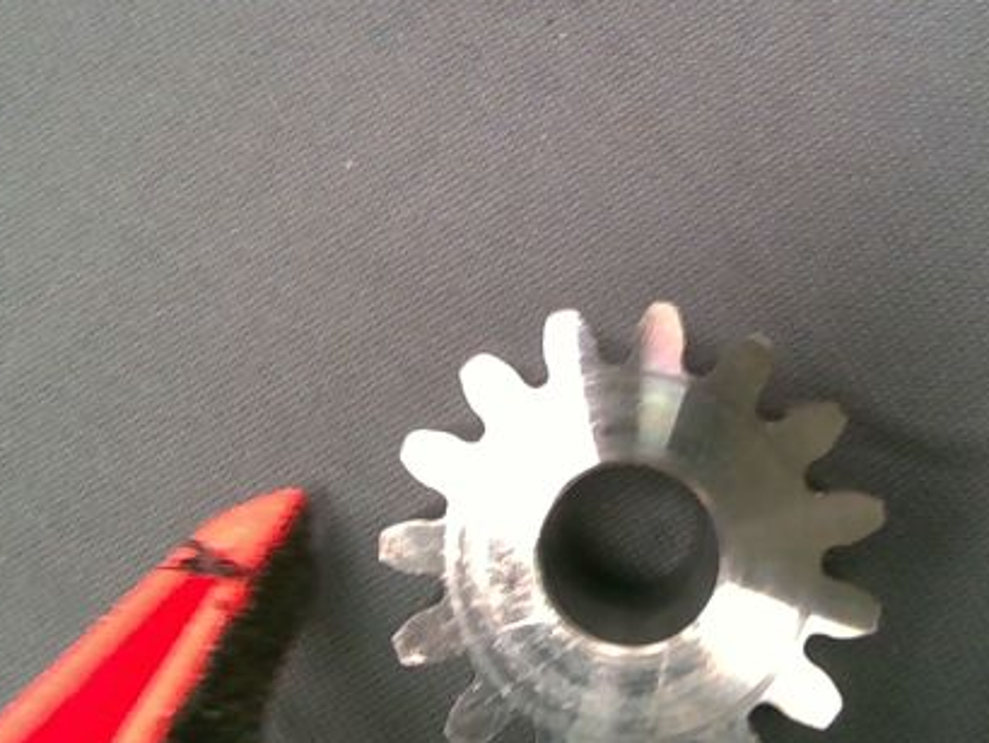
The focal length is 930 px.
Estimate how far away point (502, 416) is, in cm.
9.1
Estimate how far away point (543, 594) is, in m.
0.085
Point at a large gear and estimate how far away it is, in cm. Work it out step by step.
Position in the image: (638, 703)
Opposite edges: (384, 560), (821, 560)
Size in the image = 821 - 384 = 437 px
True size ≈ 4.3 cm
Distance from the camera = focal length * true size / size in the image = 930 * 4.3 / 437 = 9.2 cm
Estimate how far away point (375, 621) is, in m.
0.102
